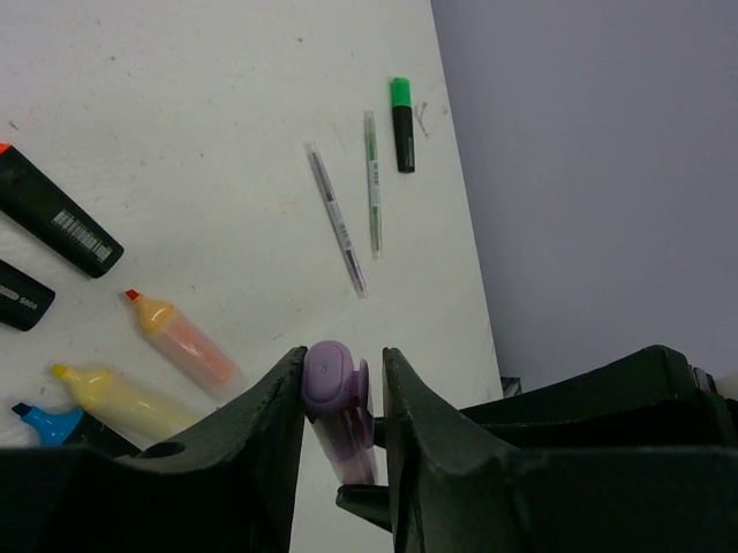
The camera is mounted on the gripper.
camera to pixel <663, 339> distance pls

Looks like 61.4 centimeters.

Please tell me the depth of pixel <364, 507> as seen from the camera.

About 16.5 centimeters.

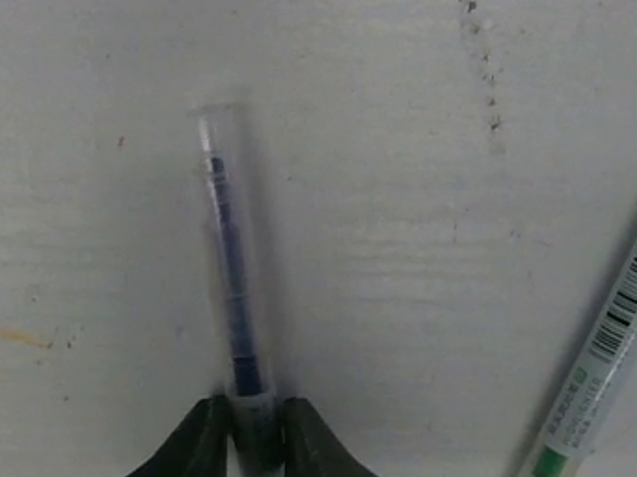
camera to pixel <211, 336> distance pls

Looks like 14.2 centimeters.

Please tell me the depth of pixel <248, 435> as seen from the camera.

About 14.6 centimeters.

